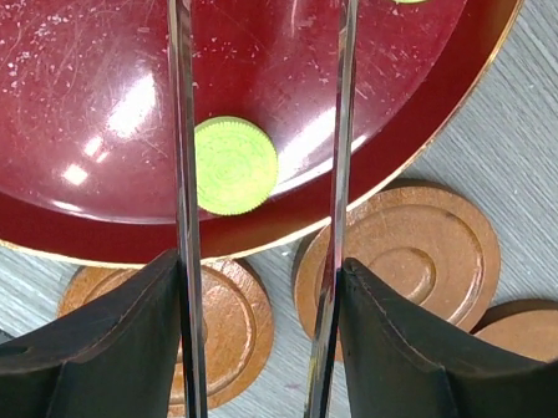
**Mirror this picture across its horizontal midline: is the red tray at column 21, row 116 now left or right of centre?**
left

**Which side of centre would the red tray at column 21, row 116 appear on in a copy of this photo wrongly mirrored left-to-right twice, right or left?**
left

